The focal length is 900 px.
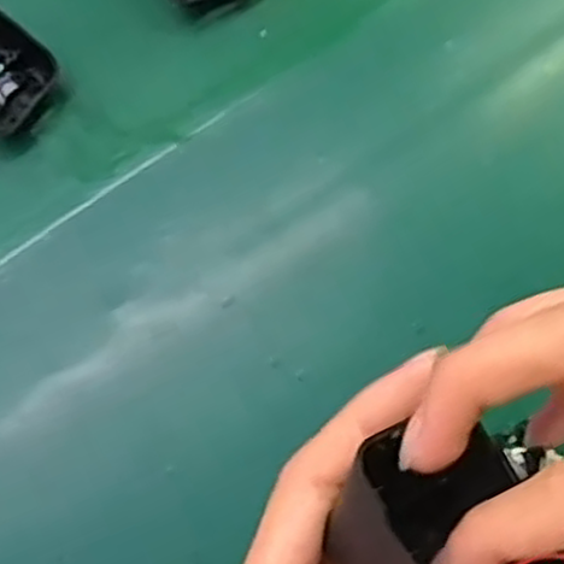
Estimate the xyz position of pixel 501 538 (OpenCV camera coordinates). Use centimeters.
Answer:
(4.9, 5.7, 19.3)

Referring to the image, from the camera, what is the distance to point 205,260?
1.171 feet

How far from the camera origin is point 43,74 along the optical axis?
37.8 centimetres

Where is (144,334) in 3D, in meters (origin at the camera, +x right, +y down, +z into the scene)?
(-0.053, 0.020, 0.351)

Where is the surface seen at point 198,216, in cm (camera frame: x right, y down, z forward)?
(-3.3, -2.6, 36.2)

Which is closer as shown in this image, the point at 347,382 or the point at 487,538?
the point at 487,538

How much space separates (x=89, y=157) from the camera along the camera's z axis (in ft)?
1.244

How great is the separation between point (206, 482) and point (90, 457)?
0.143ft

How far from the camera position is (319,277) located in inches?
13.85

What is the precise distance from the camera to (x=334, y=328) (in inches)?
13.74

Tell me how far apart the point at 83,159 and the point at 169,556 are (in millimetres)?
163

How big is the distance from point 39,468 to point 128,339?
5.8 cm

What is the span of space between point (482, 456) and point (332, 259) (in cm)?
14.5

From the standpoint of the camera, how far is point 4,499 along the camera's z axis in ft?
1.104

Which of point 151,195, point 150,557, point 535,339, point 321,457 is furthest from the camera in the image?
point 151,195

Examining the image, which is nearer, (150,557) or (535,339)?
(535,339)

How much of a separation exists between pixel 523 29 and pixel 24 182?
218 mm

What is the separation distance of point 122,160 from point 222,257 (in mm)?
60

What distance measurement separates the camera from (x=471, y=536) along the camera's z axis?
198 millimetres

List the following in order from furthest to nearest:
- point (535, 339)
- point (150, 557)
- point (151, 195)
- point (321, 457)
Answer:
point (151, 195) → point (150, 557) → point (321, 457) → point (535, 339)

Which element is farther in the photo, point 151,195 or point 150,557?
point 151,195

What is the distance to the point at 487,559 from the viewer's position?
0.195m

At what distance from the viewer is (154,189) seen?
368mm
